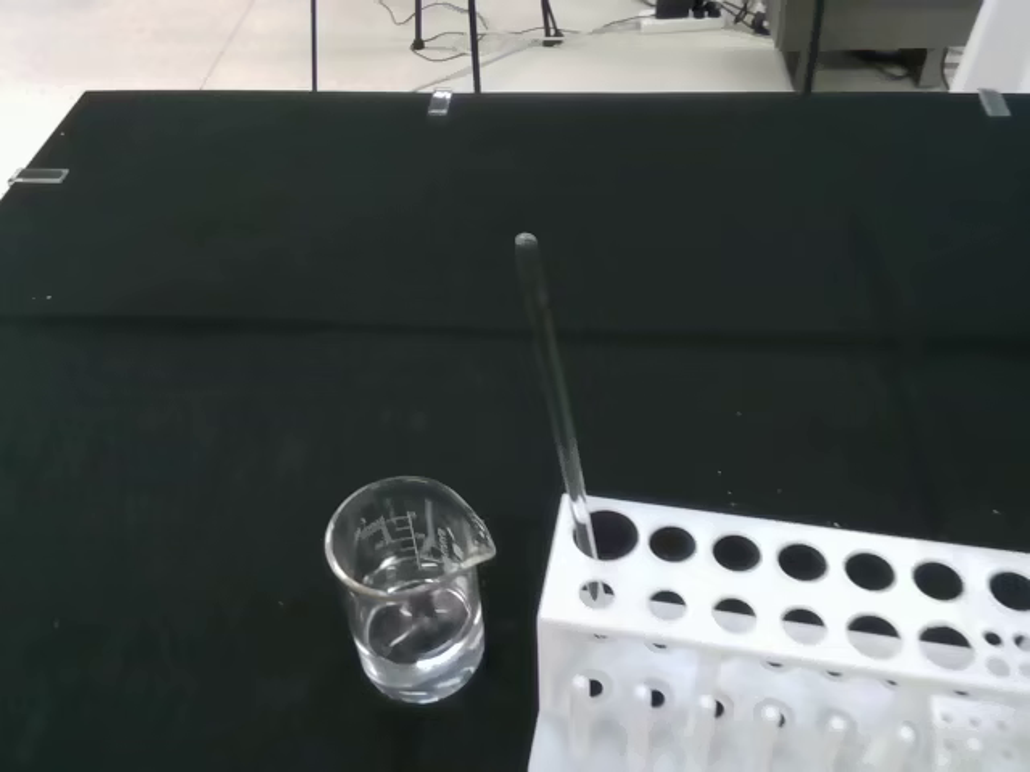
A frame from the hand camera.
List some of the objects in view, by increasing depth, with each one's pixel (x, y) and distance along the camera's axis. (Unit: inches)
1. glass stirring rod: [528, 259], 14.0 in
2. white test tube rack: [713, 642], 16.1 in
3. clear glass beaker: [404, 554], 19.7 in

